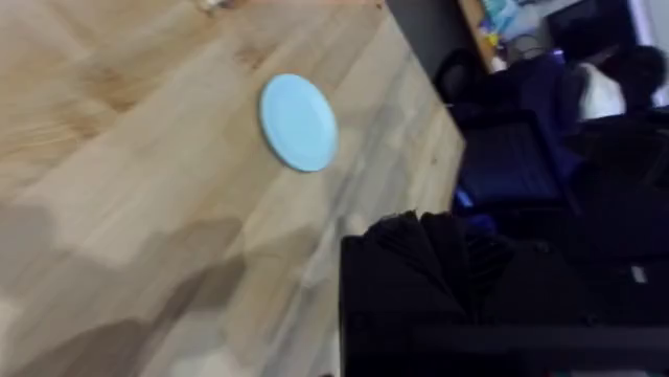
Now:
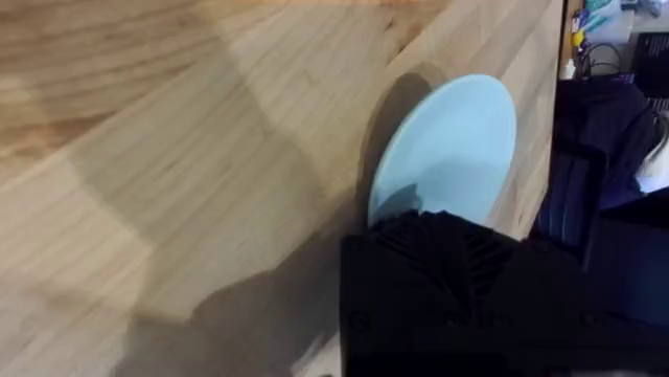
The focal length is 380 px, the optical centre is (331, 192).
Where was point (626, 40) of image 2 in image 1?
[537, 26]
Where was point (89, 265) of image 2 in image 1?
[147, 144]
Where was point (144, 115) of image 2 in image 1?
[152, 101]
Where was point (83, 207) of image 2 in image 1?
[141, 127]
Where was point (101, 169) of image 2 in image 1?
[144, 116]
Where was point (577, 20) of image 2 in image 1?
[484, 28]
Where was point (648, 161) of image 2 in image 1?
[586, 105]
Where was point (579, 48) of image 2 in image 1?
[499, 46]
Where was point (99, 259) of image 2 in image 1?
[150, 142]
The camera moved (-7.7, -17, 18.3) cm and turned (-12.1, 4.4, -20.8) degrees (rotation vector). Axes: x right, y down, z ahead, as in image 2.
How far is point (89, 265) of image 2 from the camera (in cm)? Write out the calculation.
In image 1: (147, 144)
Lens distortion: small
With the camera's turn undone = (147, 144) rotated by (12.1, -4.4, 20.8) degrees = (143, -20)
Disparity in y = -20 − 265 = -285 px
Pixels from centre = -20 − 192 = -212 px
Depth = (focal length × move down − pixels from centre × move ahead) / disparity = (380 × (-17) − (-212) × 18.3) / (-285) = (-6460 − (-3879.6)) / (-285) = -2580.4 / (-285) = 9.1 cm
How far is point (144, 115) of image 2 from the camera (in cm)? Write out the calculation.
In image 1: (152, 101)
Lens distortion: small
With the camera's turn undone = (152, 101) rotated by (12.1, -4.4, 20.8) degrees = (162, -68)
Disparity in y = -68 − 115 = -183 px
Pixels from centre = -68 − 192 = -260 px
Depth = (focal length × move down − pixels from centre × move ahead) / disparity = (380 × (-17) − (-260) × 18.3) / (-183) = (-6460 − (-4758)) / (-183) = -1702 / (-183) = 9.3 cm
